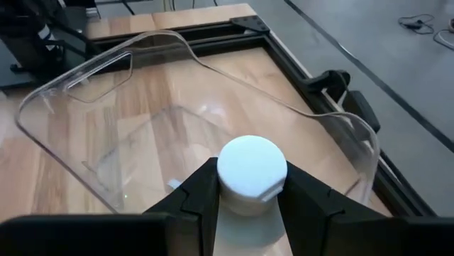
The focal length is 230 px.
I'm curious how wide the white cap located at (251, 160) is.
Options: 26 millimeters | 14 millimeters | 48 millimeters
Answer: 26 millimeters
